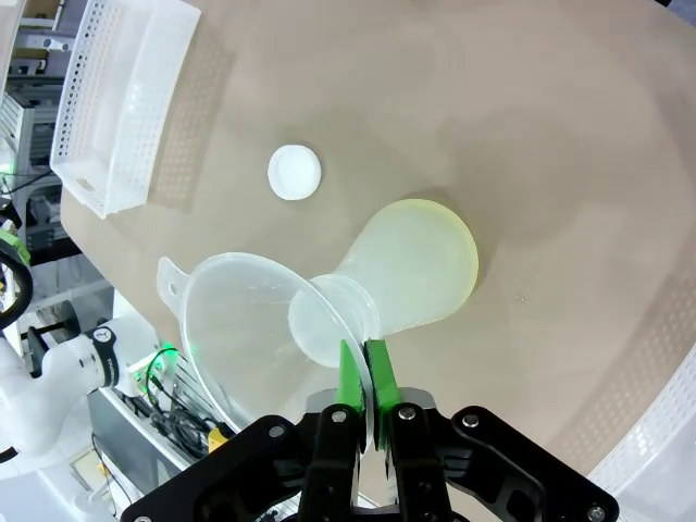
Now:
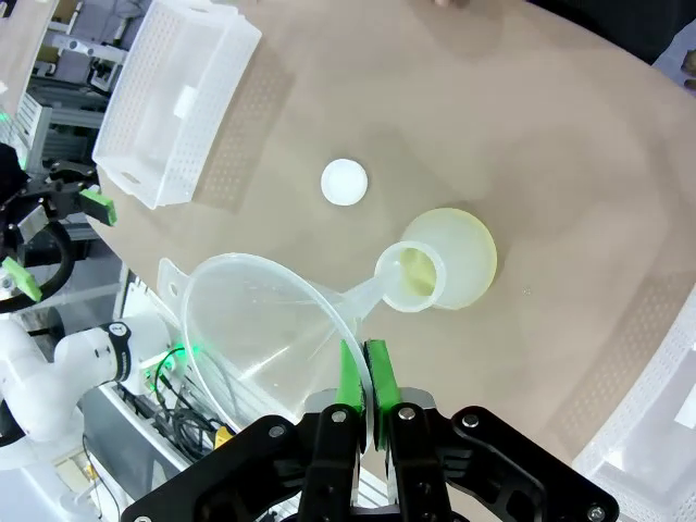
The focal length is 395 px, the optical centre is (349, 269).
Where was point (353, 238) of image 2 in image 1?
[311, 238]
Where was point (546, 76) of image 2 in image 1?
[532, 23]
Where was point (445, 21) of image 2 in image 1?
out of view
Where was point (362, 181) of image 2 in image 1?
[315, 169]
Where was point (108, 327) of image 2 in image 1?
[92, 334]
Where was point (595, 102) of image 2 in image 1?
[598, 54]
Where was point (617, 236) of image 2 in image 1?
[631, 227]
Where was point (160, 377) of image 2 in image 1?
[151, 379]
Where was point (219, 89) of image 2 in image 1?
[157, 80]
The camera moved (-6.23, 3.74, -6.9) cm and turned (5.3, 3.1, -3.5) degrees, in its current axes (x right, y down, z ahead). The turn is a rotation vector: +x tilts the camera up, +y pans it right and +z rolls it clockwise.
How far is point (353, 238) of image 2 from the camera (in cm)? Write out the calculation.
Same point in image 1: (311, 238)
Lens distortion: small
Without the rotation = (311, 238) rotated by (-5.3, -3.1, 3.5) degrees = (290, 272)
Disparity in x = 290 - 353 = -63 px
Pixels from centre = 290 - 349 = -59 px
Depth = (focal length * move right - pixels from centre * move ahead) / disparity = (395 * (-6.23) - (-59) * (-6.9)) / (-63) = (-2460.85 - 407.1) / (-63) = -2867.95 / (-63) = 45.5 cm
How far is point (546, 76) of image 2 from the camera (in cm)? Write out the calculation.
Same point in image 1: (532, 23)
Lens distortion: too large to triangulate
Depth ≈ 34.6 cm
